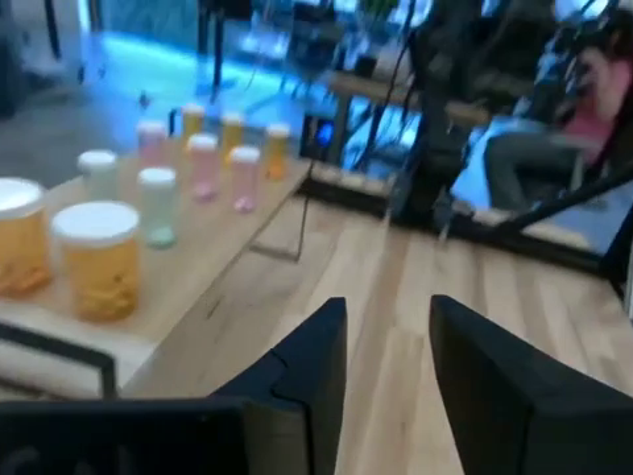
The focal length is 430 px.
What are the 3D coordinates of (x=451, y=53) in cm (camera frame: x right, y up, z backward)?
(15.6, 21.3, -48.3)

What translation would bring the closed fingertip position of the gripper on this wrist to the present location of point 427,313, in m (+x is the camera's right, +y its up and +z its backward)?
(0.135, -0.084, -0.469)

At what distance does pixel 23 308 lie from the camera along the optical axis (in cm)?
27.9

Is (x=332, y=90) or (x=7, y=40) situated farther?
(x=7, y=40)

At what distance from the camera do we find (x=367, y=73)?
2201 millimetres

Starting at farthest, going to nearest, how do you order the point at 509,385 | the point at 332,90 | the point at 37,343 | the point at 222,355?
the point at 332,90
the point at 222,355
the point at 37,343
the point at 509,385

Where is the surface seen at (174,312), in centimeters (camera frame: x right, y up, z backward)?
(-9.5, -5.0, -29.5)

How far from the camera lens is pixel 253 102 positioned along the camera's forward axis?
155.12 inches

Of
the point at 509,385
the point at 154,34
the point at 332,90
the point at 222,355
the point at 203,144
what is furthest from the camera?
the point at 154,34

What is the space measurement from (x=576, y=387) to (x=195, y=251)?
332 millimetres

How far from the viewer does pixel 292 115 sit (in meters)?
3.749

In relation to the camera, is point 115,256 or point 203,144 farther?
point 203,144

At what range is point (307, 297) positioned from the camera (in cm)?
56.9

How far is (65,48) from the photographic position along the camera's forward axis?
12.693 feet

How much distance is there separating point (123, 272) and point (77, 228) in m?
0.036

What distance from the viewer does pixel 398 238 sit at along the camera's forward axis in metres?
0.750

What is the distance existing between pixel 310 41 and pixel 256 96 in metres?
0.732

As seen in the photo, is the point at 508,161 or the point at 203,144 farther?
the point at 508,161

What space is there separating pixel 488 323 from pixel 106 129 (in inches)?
133.14

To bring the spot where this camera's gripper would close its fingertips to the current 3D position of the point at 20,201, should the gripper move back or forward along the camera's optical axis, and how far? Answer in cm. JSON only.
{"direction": "forward", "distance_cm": 15.6}

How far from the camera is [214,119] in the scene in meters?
0.528

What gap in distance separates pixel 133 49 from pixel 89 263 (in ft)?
17.950

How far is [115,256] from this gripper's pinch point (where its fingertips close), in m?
0.201

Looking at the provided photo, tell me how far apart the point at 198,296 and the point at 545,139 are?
2.221 m

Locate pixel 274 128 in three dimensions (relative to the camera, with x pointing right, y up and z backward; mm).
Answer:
(-47, 124, -495)

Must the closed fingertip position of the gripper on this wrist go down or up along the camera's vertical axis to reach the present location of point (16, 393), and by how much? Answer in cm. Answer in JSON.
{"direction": "down", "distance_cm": 7.0}

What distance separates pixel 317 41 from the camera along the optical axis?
4015 millimetres
